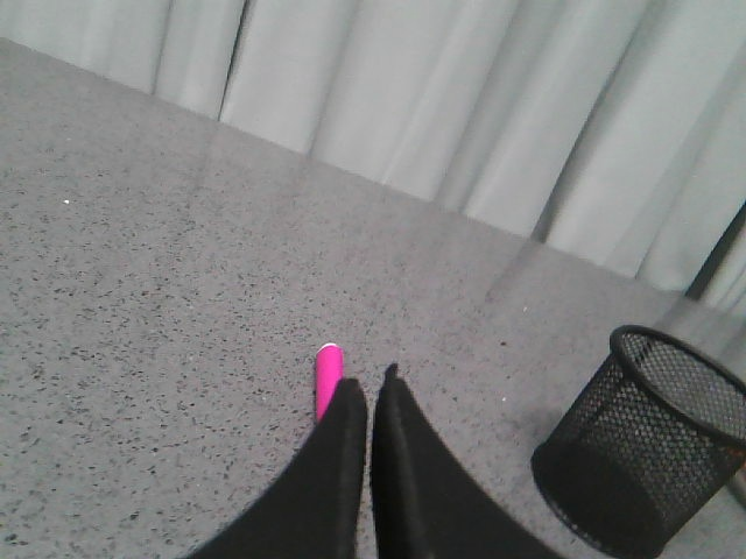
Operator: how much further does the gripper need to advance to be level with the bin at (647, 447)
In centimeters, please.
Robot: 13.4
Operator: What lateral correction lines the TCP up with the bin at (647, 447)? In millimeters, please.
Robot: 136 right
